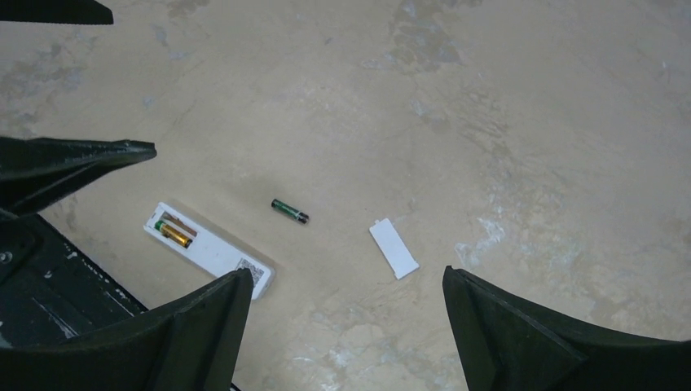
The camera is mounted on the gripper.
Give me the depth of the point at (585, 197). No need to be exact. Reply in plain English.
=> From the lens, the point at (585, 197) is about 37 cm away.
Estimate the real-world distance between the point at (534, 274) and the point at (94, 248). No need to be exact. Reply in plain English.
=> The distance from the point at (534, 274) to the point at (94, 248) is 48 cm.
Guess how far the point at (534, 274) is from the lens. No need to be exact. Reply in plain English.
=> The range from the camera to the point at (534, 274) is 36 cm.
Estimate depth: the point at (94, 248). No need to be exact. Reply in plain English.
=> The camera sees the point at (94, 248) at a depth of 40 cm.
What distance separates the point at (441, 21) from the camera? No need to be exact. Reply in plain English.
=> The z-distance from the camera to the point at (441, 21) is 43 cm.
